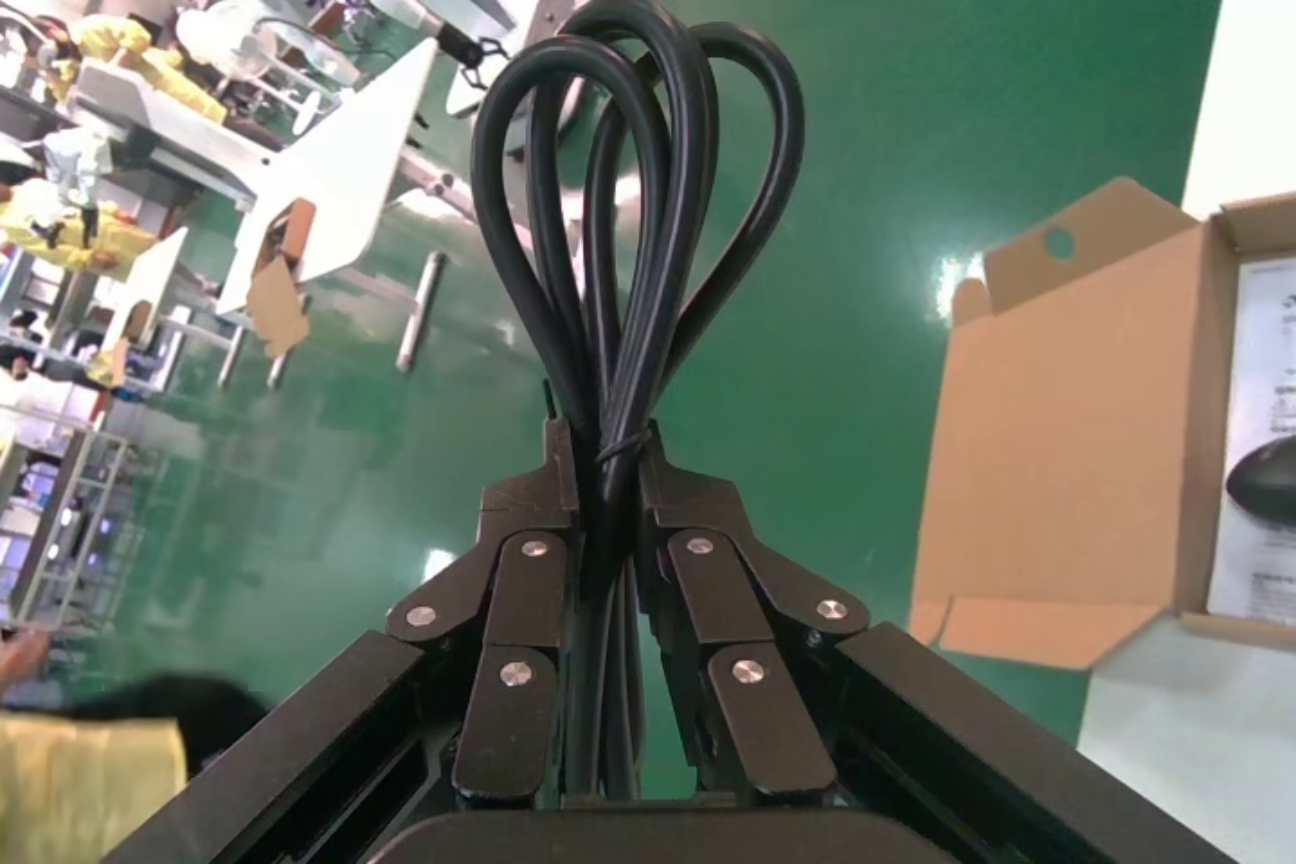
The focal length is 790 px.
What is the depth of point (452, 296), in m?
2.933
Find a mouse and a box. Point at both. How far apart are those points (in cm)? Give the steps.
Mouse: pixel (1271, 483), depth ≈ 41.4 cm
Box: pixel (1066, 450), depth ≈ 50.7 cm
Difference across the image ≈ 5.1 cm
Depth difference = 50.7 - 41.4 = 9.3 cm
Straight-line distance = sqrt(difference across the image^2 + depth difference^2) = sqrt(5.1^2 + 9.3^2) = 10.6 cm
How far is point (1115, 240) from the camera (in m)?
0.504
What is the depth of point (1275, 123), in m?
0.484
